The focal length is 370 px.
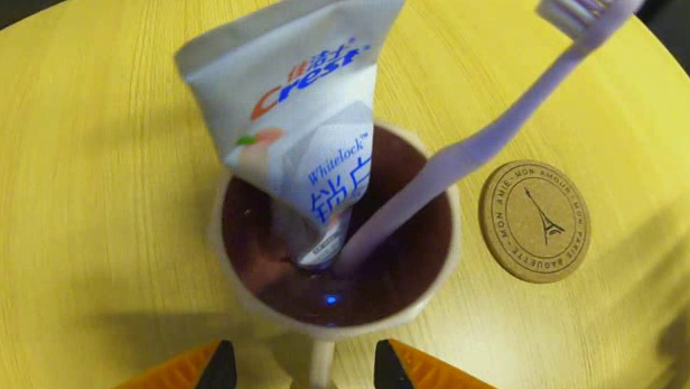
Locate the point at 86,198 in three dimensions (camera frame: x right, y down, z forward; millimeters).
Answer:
(-173, 4, 196)

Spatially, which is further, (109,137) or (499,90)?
(499,90)

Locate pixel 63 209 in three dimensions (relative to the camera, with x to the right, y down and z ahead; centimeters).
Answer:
(-19.3, 1.2, 19.1)

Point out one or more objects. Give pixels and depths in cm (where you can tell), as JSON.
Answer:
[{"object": "coaster", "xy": [534, 221], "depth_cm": 22.0}, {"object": "cup", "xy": [334, 249]}]

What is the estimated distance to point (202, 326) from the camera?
17.9 centimetres

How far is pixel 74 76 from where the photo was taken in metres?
0.231

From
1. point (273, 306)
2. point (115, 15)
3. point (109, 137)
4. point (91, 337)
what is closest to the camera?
point (273, 306)

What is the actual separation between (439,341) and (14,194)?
32.5 cm

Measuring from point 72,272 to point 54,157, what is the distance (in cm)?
10.4

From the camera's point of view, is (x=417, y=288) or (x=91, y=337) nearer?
(x=417, y=288)

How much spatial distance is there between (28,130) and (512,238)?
1.258 feet

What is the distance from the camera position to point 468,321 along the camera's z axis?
0.196 m

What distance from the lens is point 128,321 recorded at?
173 millimetres

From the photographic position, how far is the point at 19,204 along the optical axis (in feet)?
0.612

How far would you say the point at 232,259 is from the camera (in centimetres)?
10.2

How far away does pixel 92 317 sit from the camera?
0.169m

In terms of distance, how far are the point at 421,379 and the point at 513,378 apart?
0.414 ft

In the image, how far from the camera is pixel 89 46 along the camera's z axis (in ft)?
0.800
